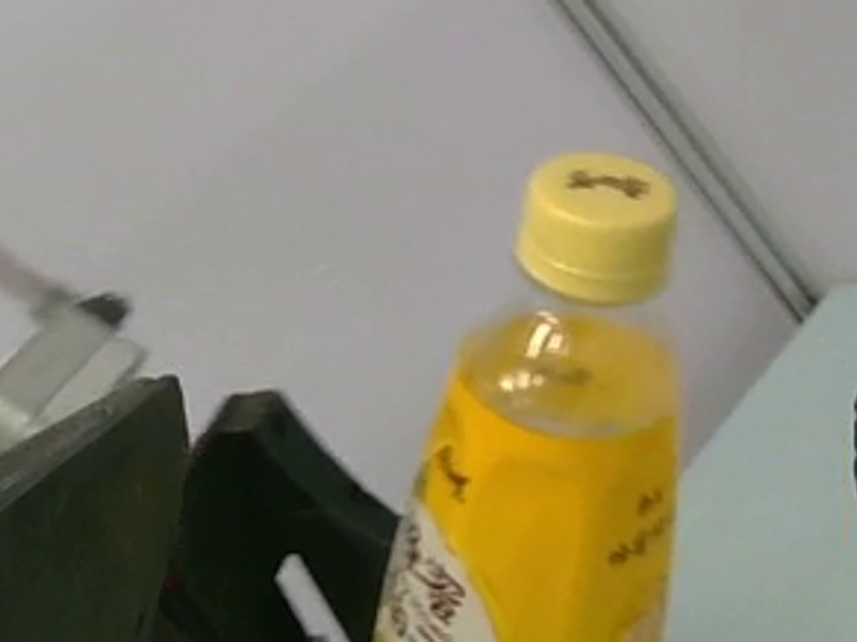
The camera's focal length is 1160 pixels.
What's the camera depth reading for the yellow cap in millimetres? Tell me briefly. Answer: The camera is separated from the yellow cap by 225 mm.
Jaw opening for the yellow cap in millimetres? Tell me briefly. Answer: The real width of the yellow cap is roughly 30 mm.
Quick one: depth of the bottle in millimetres? Tell me briefly. Answer: From where the picture was taken, the bottle is about 251 mm away.
